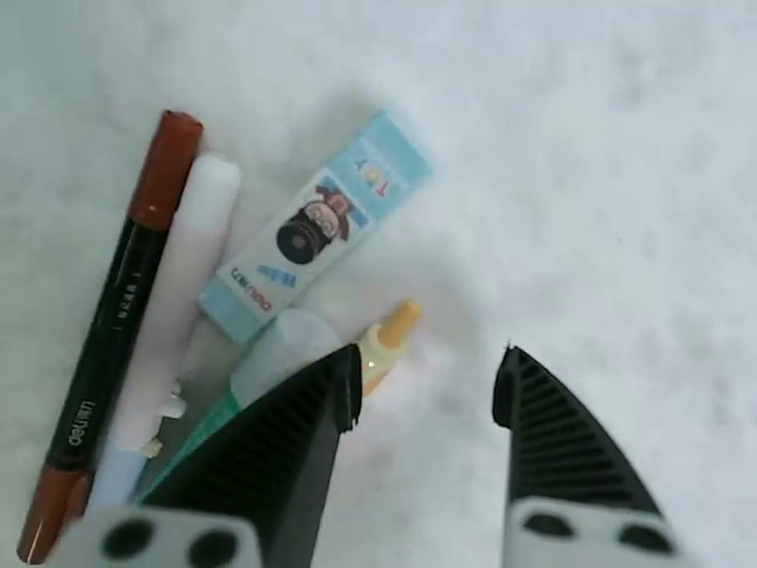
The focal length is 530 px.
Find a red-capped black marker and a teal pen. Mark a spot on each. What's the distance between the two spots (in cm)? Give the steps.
Red-capped black marker: pixel (120, 321), depth ≈ 14.4 cm
Teal pen: pixel (254, 368), depth ≈ 14.7 cm
Difference in the image plane ≈ 3.8 cm
Depth difference = 14.7 - 14.4 = 0.3 cm
Distance = sqrt(difference in the image plane^2 + depth difference^2) = sqrt(3.8^2 + 0.3^2) = 3.8 cm
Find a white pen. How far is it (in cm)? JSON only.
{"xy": [172, 297], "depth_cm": 14.2}
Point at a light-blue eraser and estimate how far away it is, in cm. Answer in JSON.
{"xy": [314, 226], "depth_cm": 13.7}
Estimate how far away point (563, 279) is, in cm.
14.3
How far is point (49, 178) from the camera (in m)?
0.14
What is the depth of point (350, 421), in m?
0.13
